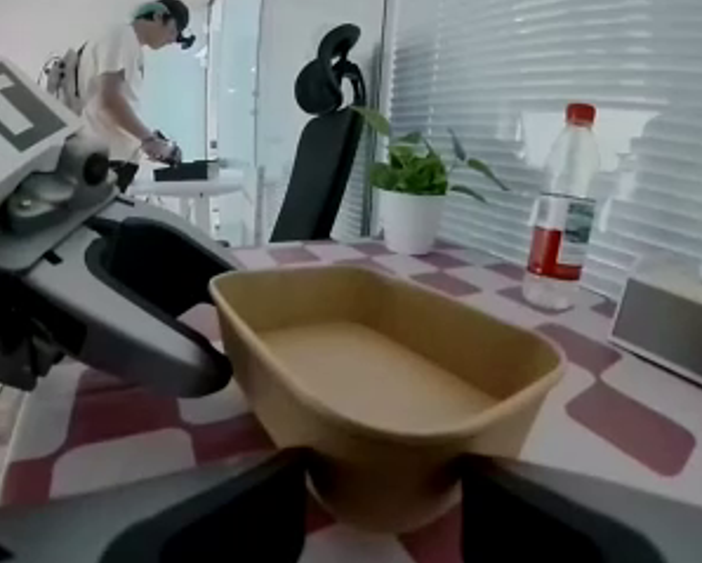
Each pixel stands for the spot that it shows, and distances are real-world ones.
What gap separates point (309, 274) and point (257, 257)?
34.3 centimetres

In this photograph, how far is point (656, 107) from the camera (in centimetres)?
33.8

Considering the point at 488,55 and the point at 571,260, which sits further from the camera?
the point at 488,55

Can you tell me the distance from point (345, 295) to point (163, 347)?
9.7 centimetres

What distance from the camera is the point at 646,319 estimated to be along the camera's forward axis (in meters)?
0.252

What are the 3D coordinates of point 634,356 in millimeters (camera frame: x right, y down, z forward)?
(258, 70, 262)

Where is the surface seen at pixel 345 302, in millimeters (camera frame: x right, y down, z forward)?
(-4, 12, 200)

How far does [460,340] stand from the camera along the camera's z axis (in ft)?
0.494

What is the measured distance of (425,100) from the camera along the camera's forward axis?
0.717 m

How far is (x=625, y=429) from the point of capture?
0.586ft

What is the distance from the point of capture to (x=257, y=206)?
4.782 feet

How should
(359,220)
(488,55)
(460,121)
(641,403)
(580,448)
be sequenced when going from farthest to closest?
(359,220), (460,121), (488,55), (641,403), (580,448)

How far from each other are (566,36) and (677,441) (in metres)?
0.564

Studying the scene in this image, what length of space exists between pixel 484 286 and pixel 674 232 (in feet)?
0.876

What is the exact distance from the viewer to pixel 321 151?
2.478 ft

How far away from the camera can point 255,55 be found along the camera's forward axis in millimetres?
1617

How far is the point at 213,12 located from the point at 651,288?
3602 millimetres

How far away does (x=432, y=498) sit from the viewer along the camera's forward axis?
0.314 feet

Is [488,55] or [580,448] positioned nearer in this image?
[580,448]

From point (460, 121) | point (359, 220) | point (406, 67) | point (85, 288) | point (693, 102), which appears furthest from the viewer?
point (359, 220)

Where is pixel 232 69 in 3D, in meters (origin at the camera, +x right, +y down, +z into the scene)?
(-0.786, -1.354, 2.068)

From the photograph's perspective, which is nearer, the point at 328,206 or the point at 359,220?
the point at 328,206

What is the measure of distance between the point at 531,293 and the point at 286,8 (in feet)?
5.013
